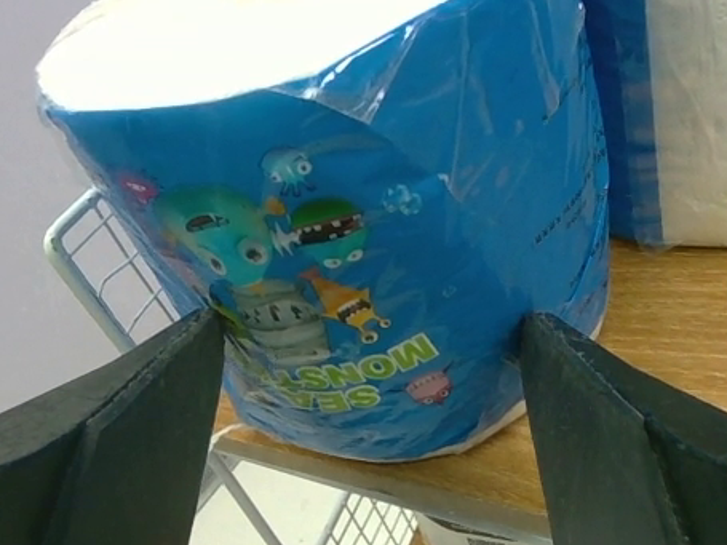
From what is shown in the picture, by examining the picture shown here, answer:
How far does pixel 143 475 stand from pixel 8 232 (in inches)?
20.58

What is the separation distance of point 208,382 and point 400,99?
0.07 metres

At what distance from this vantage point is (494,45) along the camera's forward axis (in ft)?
0.36

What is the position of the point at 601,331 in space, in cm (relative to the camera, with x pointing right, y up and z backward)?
(6.1, -1.5, -17.5)

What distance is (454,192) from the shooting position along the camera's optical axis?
0.382 feet

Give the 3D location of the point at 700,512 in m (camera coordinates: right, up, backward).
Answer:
(0.032, -0.023, -0.066)

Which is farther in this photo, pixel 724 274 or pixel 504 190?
pixel 724 274

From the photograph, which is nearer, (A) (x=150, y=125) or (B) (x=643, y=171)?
(A) (x=150, y=125)

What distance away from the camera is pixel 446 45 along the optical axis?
0.10m

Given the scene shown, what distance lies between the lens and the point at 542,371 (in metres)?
0.13

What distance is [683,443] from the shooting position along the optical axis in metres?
0.08

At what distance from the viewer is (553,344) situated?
0.12 m

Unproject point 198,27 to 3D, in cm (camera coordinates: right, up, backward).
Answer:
(-2.9, 4.4, -12.3)

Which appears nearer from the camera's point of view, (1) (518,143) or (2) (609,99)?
(1) (518,143)

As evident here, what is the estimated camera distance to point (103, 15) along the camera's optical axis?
0.14 metres

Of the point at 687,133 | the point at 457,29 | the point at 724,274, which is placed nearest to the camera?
the point at 457,29

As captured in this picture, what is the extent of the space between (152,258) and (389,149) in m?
0.06

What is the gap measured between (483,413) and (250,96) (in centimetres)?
9.0

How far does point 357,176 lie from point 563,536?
0.07 m

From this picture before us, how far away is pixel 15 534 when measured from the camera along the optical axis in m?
0.07

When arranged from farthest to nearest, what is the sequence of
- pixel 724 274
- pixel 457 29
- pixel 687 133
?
1. pixel 724 274
2. pixel 687 133
3. pixel 457 29

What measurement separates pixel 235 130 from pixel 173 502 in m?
0.06

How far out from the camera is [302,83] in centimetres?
9.8
